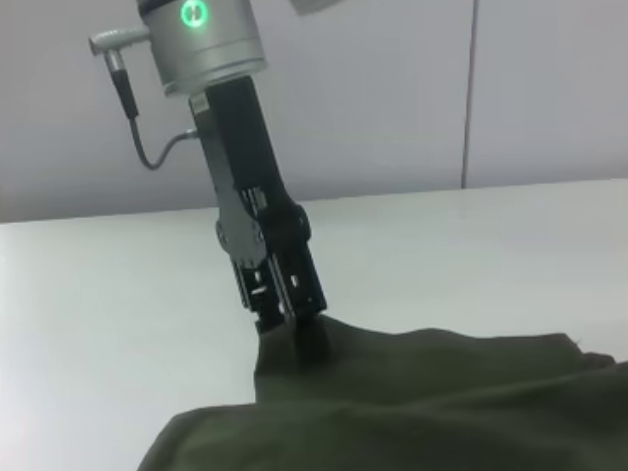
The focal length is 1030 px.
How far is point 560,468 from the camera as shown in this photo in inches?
19.00

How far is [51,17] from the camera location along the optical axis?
0.789 metres

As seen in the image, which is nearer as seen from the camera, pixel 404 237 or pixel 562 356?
pixel 562 356

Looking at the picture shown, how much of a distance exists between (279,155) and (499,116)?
0.186m

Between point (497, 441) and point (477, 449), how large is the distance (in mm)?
12

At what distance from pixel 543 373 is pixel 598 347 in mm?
55

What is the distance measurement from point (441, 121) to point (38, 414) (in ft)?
1.524

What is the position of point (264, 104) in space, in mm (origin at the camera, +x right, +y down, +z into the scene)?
(-41, -108, 848)

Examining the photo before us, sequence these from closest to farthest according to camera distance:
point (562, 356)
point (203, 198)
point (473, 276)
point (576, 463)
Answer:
point (576, 463)
point (562, 356)
point (473, 276)
point (203, 198)

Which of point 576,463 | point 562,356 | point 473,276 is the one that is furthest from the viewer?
point 473,276

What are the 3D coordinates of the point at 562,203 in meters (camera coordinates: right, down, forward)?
(0.200, -0.026, 0.856)

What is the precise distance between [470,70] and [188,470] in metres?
0.496

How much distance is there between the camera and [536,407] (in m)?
0.528

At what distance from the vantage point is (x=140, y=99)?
829 mm

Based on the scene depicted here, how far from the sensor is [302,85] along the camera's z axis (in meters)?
0.845

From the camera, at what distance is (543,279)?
704 mm

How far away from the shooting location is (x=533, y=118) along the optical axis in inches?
34.88

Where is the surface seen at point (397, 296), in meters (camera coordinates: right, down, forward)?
(0.055, 0.040, 0.680)

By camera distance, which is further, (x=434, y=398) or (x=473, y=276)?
(x=473, y=276)

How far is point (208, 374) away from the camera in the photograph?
577 mm

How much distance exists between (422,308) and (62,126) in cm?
34.6

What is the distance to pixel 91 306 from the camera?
0.665 metres

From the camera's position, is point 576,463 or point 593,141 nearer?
point 576,463
